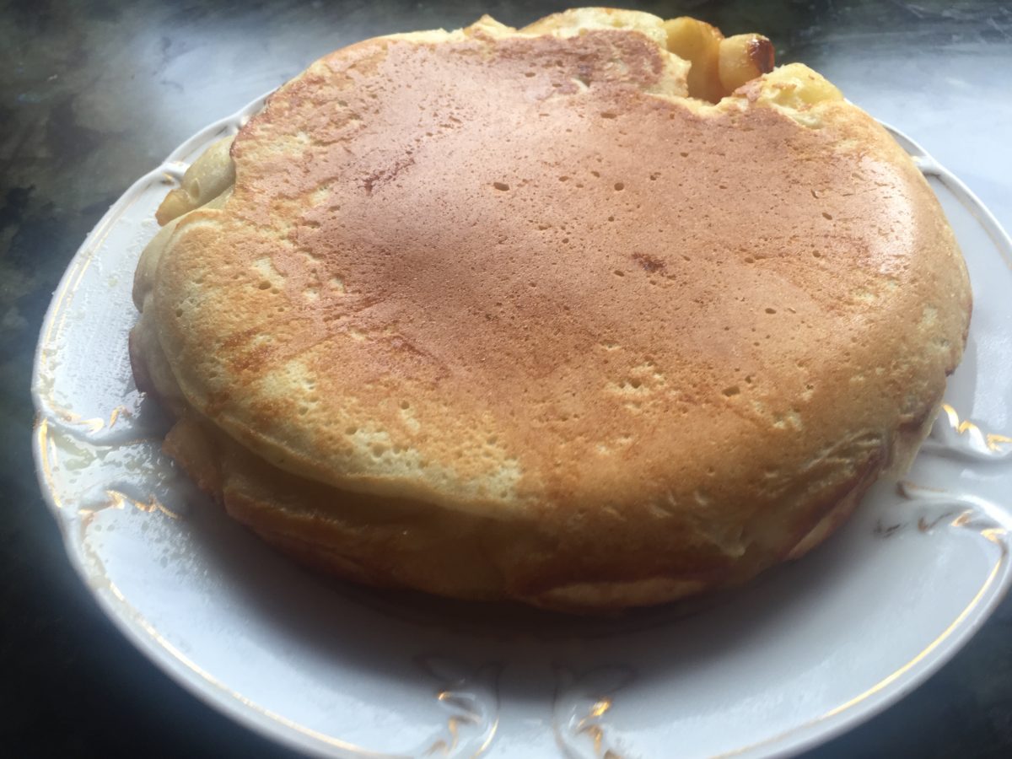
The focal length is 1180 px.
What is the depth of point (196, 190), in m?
0.33
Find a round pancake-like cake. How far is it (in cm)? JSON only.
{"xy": [550, 313], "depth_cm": 28.9}
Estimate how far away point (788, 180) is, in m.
0.31
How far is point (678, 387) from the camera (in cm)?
27.8
